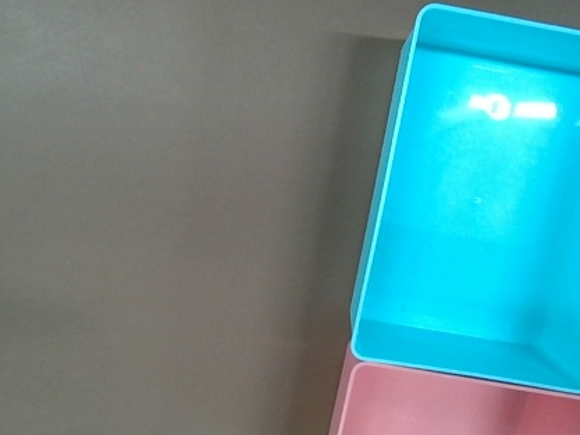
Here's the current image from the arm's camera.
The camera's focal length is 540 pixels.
**what depth is point column 134, row 285 at**
23.3 in

**How much extra distance from the camera does point column 516, row 232 have compared with point column 447, row 24?**
3.7 in

**How far is point column 451, row 60 from point column 182, row 163?**
11.8 in

**How far apart, point to point, are point column 188, row 387 and point column 516, row 232?**
16.1 in

**distance from point column 447, row 24 to point column 134, row 285?**
16.2 in

